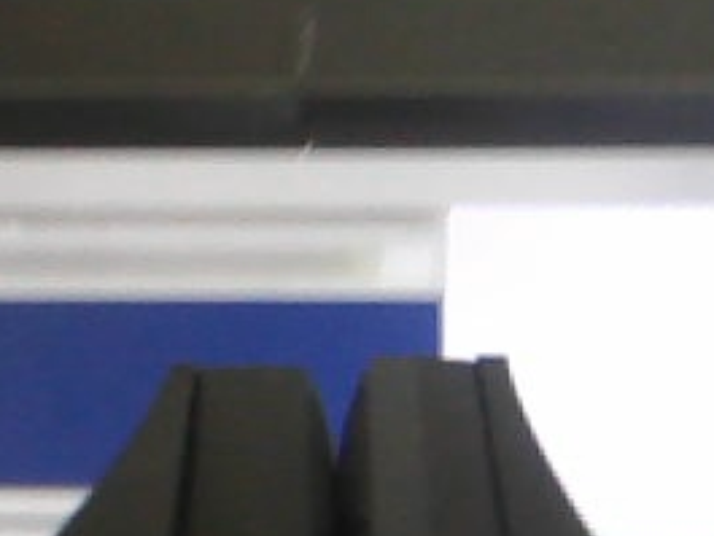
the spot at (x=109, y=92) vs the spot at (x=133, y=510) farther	spot at (x=109, y=92)
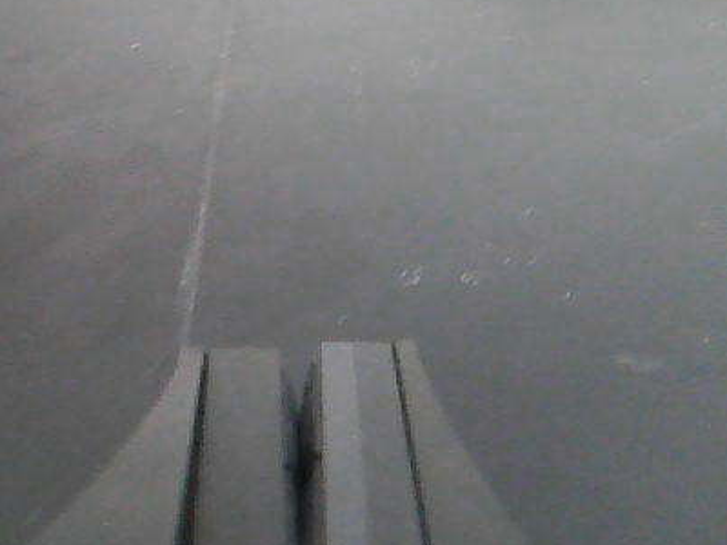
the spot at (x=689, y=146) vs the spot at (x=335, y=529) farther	spot at (x=689, y=146)
